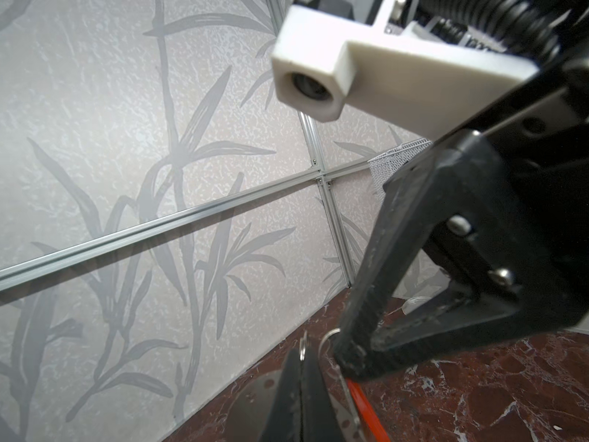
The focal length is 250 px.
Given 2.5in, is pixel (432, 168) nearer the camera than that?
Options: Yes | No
No
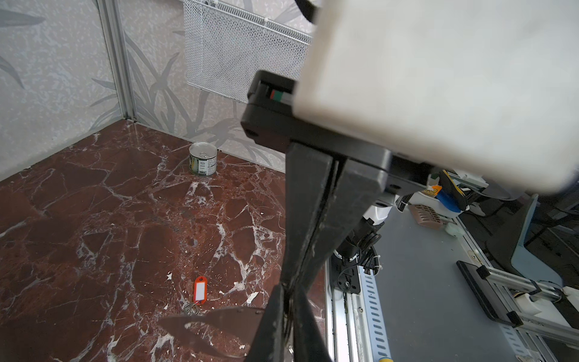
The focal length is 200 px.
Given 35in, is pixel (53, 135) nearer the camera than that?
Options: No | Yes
Yes
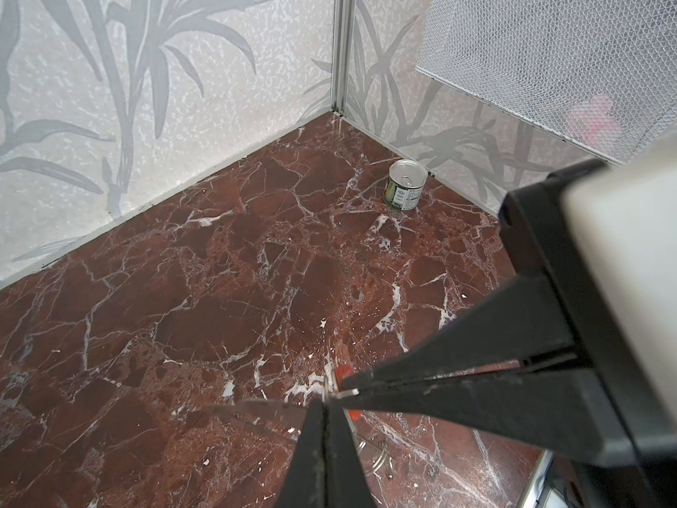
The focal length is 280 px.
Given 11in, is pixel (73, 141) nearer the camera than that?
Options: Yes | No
No
